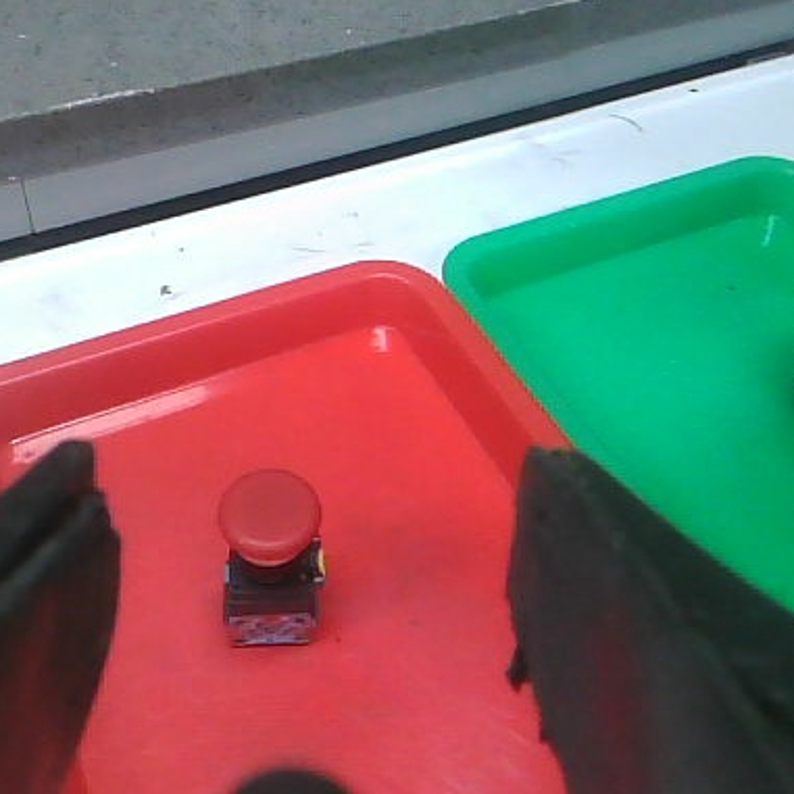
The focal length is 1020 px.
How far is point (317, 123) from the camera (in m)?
0.636
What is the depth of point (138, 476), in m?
0.480
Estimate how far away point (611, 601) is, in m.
0.093
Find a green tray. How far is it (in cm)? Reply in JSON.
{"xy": [642, 307], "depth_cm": 57.2}
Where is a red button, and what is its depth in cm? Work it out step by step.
Location: (271, 505)
Endpoints: (219, 517), (319, 517)
Size in the image = 319 - 219 = 100 px
True size ~ 3.7 cm
Depth = focal length * true size / size in the image = 1020 * 3.7 / 100 = 37.7 cm
